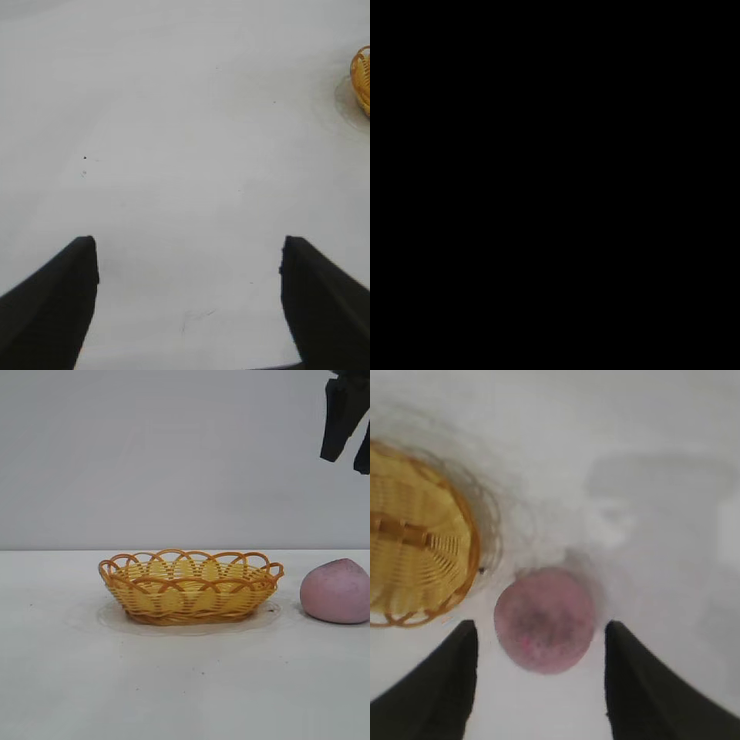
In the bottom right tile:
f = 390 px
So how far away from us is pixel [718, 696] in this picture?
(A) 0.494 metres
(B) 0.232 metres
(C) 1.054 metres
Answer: (B) 0.232 metres
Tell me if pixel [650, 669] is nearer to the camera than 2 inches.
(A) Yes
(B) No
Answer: (B) No
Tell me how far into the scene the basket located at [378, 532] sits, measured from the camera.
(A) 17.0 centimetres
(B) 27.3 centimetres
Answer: (B) 27.3 centimetres
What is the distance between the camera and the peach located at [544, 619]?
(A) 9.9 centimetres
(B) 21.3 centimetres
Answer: (B) 21.3 centimetres
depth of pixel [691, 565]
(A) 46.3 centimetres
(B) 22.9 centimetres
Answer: (B) 22.9 centimetres
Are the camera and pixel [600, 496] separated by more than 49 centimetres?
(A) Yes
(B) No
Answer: (B) No
